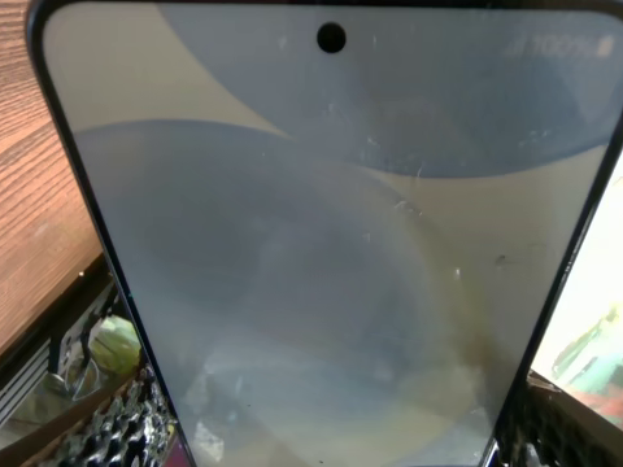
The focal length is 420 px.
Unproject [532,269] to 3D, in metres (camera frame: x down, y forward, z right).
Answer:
(0.006, 0.066, 0.036)

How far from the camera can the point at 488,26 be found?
0.160 ft

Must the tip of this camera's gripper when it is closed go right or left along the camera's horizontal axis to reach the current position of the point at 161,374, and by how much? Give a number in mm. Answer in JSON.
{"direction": "left", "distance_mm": 36}

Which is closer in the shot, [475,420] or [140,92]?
[140,92]

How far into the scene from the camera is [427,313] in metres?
0.074

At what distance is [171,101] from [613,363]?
4.769 ft

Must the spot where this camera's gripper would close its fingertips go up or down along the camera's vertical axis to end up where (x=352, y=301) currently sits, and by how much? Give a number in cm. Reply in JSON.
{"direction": "up", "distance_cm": 2.2}

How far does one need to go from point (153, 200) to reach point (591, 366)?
4.720ft

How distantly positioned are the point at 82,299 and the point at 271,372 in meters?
0.382

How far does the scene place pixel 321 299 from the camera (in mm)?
75

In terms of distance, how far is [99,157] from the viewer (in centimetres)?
6.4

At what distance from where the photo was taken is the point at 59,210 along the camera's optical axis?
32.2 centimetres

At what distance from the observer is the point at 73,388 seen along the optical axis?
1.353ft

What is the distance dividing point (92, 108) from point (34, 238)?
0.296m

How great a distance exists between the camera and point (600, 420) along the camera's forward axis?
0.208 feet

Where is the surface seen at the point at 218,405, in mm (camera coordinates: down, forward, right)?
(37, 93, -20)

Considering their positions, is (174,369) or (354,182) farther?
(174,369)

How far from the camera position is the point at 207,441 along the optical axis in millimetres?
98

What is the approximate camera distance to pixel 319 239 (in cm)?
6.8

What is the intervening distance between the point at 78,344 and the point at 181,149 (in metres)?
0.415

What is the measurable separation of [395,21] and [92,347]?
0.460 m

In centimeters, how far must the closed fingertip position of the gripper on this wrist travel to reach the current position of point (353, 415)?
0.8

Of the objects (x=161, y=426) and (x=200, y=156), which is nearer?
(x=200, y=156)

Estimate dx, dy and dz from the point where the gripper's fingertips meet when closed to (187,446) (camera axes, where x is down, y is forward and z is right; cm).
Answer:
(1.6, 0.4, -3.4)

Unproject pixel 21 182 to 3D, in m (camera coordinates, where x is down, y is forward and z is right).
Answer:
(-0.031, 0.263, -0.173)
